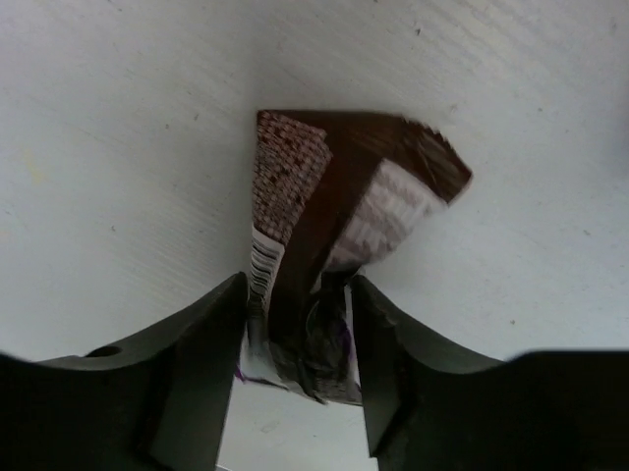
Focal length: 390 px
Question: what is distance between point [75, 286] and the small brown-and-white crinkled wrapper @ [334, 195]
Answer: 12.3 cm

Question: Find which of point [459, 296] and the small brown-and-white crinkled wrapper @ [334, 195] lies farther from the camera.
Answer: point [459, 296]

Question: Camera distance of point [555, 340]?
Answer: 15.6 cm

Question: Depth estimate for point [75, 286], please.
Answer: 16.2 cm

